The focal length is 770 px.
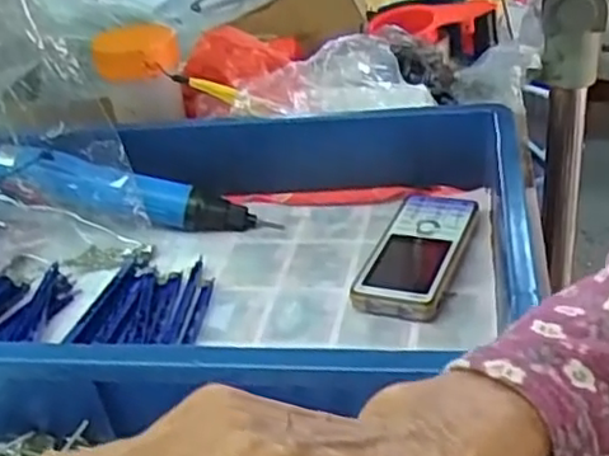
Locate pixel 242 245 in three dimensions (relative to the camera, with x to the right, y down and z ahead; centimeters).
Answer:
(-4.7, 1.4, 58.7)

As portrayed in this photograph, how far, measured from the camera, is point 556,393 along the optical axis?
23.6cm

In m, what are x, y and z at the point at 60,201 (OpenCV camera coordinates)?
(-0.187, -0.021, 0.594)

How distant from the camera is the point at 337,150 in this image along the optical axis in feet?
2.042

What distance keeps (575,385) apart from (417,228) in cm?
29.9

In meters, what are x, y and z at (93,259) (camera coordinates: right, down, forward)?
(-0.161, 0.024, 0.591)

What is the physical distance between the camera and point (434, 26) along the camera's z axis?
2.895ft

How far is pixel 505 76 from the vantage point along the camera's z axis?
0.767 m

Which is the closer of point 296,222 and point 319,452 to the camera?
point 319,452

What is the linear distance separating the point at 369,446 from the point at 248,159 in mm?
458

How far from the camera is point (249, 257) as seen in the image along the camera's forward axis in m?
0.570

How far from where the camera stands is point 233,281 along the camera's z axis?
54.6 cm

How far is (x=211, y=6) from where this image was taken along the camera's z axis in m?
0.893

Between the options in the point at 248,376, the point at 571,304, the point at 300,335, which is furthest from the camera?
the point at 300,335

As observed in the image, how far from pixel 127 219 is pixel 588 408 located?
0.427m

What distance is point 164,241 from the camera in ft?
1.964

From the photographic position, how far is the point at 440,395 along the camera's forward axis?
9.45 inches

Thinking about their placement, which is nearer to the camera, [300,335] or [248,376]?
[248,376]

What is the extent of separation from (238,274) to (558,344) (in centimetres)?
32.7

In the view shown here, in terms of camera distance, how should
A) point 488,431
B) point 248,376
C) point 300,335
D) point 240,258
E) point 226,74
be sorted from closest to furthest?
point 488,431
point 248,376
point 300,335
point 240,258
point 226,74

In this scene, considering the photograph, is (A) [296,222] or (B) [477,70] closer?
(A) [296,222]

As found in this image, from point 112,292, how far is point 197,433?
0.377m

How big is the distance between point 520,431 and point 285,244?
1.207 feet
